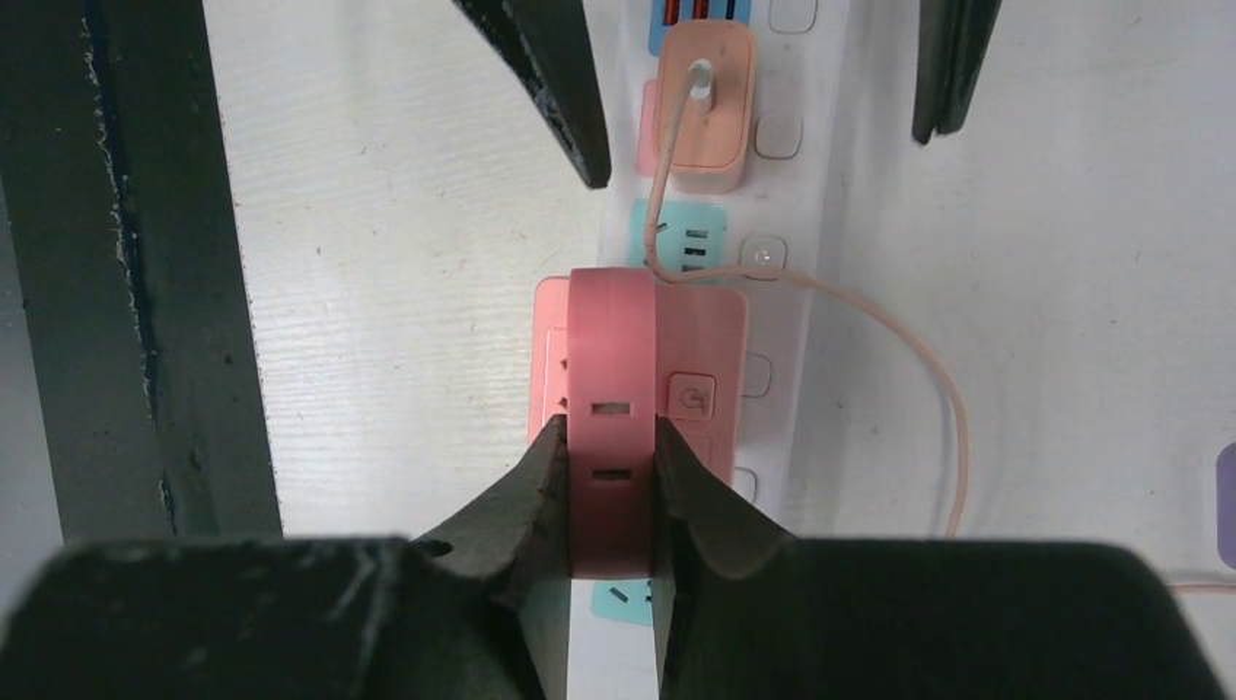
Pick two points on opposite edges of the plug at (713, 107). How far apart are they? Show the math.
Physical span ≈ 2.9 cm
Opposite edges: (658, 104), (751, 109)
Span in pixels = √((751 - 658)² + (109 - 104)²) = 93 px
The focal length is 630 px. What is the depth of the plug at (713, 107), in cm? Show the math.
Distance = focal length × physical span / span in pixels = 630 × 2.9 / 93 = 19.6 cm
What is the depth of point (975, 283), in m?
0.232
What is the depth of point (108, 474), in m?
0.313
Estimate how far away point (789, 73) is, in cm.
21.9
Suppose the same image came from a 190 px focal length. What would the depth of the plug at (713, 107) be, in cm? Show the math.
Distance = focal length × physical span / span in pixels = 190 × 2.9 / 93 = 5.9 cm
